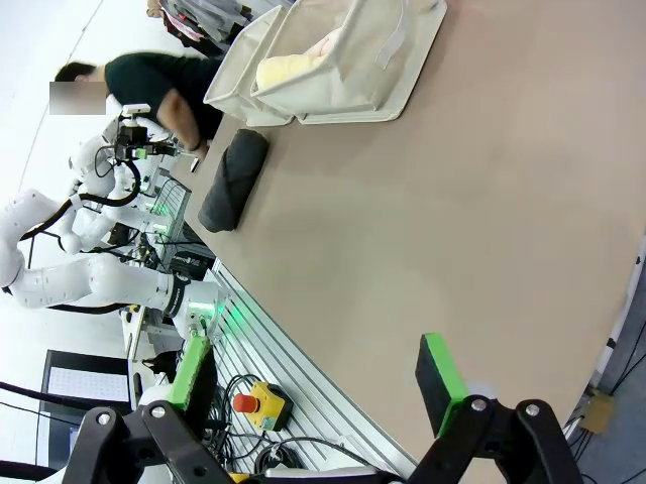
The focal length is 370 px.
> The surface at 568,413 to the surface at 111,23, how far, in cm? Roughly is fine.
561
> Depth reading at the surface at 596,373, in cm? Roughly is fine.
21
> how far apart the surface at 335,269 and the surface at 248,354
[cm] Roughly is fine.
51
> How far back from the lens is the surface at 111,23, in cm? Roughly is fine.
367
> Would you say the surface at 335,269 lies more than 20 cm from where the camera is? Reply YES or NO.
YES
